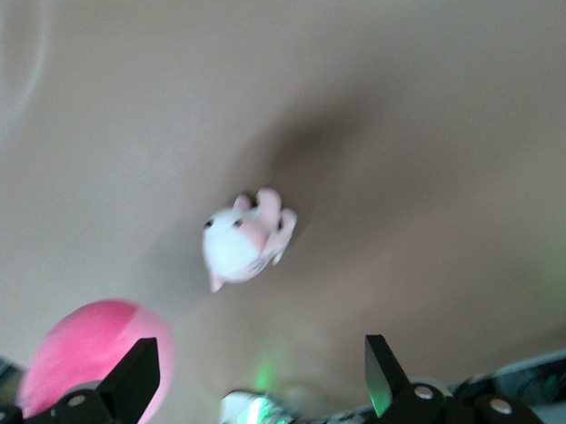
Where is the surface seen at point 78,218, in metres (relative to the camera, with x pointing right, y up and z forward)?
(-0.446, -0.014, 0.765)

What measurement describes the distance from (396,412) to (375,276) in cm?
61.4

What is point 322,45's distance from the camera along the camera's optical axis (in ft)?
1.54

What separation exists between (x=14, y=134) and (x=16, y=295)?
577mm

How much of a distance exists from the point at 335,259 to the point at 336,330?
21.7 cm

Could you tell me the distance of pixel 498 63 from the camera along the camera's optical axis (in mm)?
440

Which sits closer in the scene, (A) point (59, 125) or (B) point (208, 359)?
(A) point (59, 125)

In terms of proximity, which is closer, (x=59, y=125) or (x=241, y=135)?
(x=241, y=135)

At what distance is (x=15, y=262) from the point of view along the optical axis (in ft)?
3.00

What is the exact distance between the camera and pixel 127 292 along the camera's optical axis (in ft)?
2.91

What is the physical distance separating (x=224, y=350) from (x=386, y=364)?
90.7 centimetres

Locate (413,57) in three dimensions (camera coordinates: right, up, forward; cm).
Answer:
(17.1, 20.2, 45.6)

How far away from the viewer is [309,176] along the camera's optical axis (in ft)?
1.93

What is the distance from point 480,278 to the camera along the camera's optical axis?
63.9 centimetres

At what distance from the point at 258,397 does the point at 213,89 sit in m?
0.89

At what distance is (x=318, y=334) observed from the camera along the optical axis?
0.82 meters

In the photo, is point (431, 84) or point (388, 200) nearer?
point (431, 84)

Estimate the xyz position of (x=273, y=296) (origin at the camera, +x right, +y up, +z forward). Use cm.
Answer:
(-2.2, -18.8, 78.0)

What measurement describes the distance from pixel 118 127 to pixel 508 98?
60.3cm

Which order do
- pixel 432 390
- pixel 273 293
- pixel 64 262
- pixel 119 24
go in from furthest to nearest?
pixel 64 262 → pixel 273 293 → pixel 119 24 → pixel 432 390

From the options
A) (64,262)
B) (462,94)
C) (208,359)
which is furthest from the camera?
(208,359)

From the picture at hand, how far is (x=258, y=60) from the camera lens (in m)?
0.50

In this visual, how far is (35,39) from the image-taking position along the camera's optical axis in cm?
54.9
